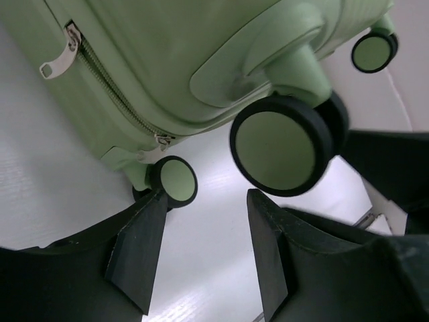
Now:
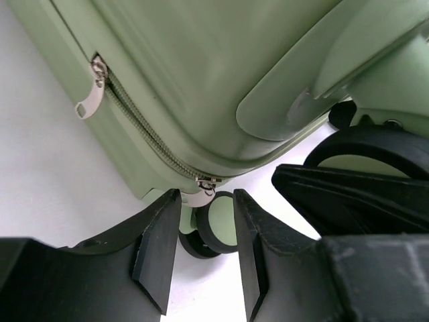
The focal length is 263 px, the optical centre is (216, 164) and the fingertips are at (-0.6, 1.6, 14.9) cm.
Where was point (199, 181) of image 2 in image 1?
[157, 137]
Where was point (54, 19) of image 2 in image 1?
out of view
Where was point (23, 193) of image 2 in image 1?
out of view
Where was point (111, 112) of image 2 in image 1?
[79, 75]
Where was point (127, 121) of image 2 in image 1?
[96, 83]
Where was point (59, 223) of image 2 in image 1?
[18, 176]
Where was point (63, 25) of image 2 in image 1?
out of view
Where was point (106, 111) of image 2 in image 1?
[74, 73]
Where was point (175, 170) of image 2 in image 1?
[137, 127]
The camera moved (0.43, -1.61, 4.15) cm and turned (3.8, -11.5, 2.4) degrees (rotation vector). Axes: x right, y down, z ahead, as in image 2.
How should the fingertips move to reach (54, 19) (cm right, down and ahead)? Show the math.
Same point in image 1: out of view, so can't triangulate
Estimated depth: about 15.7 cm
Right of the camera: about -9.8 cm
Down from the camera: about -8.8 cm
Offset = (right, down, depth) - fingertips = (-9.8, -8.8, 15.7) - (-0.6, 1.6, 14.9) = (-9.2, -10.4, 0.8) cm
Between the fingers? no
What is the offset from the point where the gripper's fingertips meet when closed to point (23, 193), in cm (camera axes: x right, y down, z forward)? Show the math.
Same point in image 1: out of view, so can't triangulate
Estimated depth: about 20.8 cm
Right of the camera: about -15.5 cm
Down from the camera: about 2.3 cm
Offset = (right, down, depth) - fingertips = (-15.5, 2.3, 20.8) - (-0.6, 1.6, 14.9) = (-14.9, 0.7, 5.9) cm
Between the fingers? no
